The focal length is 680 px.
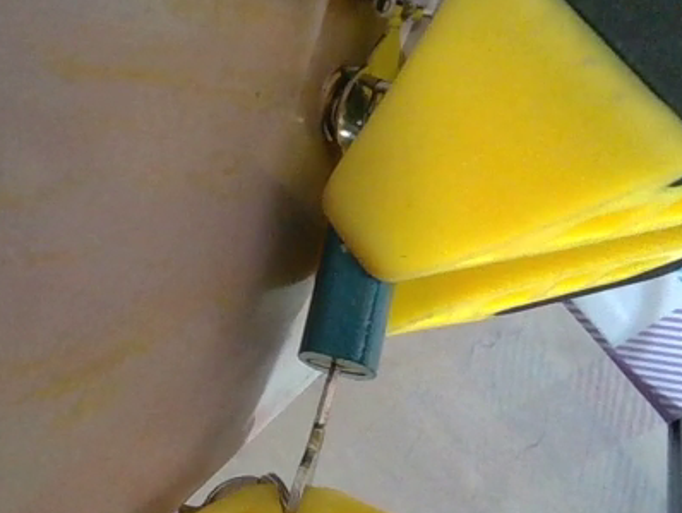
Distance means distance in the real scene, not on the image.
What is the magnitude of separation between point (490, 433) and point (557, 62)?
34.0cm

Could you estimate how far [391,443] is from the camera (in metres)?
0.318

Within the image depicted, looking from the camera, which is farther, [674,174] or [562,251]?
[562,251]

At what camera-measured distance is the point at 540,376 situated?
1.587 ft

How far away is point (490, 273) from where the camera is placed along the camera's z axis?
93 millimetres

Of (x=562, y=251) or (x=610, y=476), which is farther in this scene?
(x=610, y=476)

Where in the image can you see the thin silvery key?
(319, 428)

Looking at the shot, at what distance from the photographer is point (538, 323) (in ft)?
1.798

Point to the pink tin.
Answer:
(5, 201)

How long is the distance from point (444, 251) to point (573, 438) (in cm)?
42.3

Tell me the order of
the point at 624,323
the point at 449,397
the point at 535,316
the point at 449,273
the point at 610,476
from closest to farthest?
the point at 449,273
the point at 449,397
the point at 610,476
the point at 535,316
the point at 624,323

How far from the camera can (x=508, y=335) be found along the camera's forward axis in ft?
1.613

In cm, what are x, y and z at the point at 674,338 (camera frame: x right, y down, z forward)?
(31.5, 7.8, 65.9)

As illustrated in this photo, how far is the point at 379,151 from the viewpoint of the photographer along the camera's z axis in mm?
81

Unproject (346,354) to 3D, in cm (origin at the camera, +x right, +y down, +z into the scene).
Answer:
(0.1, 1.2, 8.3)

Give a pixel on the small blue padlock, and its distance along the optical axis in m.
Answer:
(350, 326), 0.084 m

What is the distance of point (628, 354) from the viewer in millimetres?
680

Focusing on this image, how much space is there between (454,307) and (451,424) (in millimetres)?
282

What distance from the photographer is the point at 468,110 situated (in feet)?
0.253
